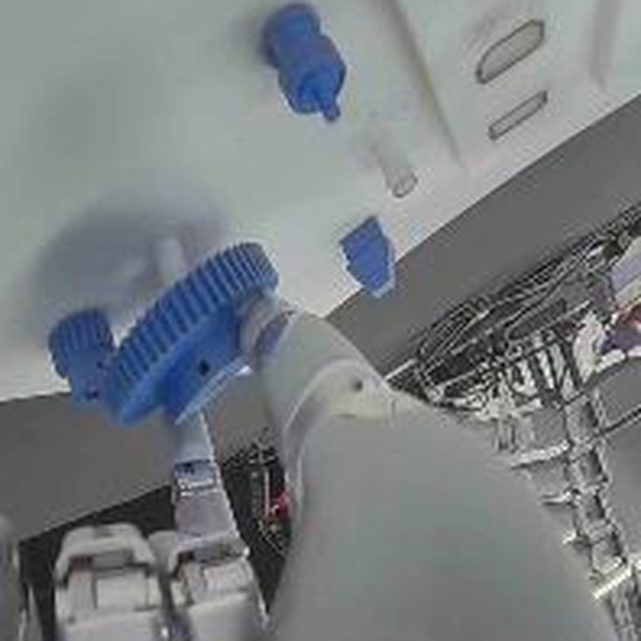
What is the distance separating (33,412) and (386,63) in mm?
172

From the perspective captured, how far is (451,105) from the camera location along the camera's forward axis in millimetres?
129

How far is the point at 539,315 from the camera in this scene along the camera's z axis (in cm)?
60.6

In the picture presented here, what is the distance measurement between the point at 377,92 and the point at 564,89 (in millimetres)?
81

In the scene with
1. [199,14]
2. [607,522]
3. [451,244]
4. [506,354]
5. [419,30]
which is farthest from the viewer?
[506,354]

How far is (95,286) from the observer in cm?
12.5

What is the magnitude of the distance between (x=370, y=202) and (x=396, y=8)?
85 millimetres

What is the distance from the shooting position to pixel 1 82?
0.209ft

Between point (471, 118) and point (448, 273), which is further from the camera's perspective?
point (448, 273)

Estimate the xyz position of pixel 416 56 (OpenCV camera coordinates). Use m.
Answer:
(0.025, -0.057, 0.112)

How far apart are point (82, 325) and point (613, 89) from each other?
0.23 meters

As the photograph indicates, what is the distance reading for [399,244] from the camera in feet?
0.76

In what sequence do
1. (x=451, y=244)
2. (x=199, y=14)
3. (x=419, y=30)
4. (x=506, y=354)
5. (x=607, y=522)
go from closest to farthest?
(x=199, y=14) → (x=419, y=30) → (x=607, y=522) → (x=451, y=244) → (x=506, y=354)

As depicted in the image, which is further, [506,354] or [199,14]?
[506,354]

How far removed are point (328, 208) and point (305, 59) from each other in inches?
3.09

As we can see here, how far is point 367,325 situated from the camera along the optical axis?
14.09 inches

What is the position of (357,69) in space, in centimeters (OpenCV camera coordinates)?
(0.9, -5.3, 11.2)

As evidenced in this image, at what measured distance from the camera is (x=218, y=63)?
91 millimetres

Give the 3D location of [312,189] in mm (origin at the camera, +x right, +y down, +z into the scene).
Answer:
(-3, -36, 150)

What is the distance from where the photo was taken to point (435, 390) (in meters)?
0.67

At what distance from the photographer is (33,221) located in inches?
3.62

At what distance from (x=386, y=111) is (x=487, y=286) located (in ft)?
1.20

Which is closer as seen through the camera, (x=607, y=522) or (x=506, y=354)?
(x=607, y=522)
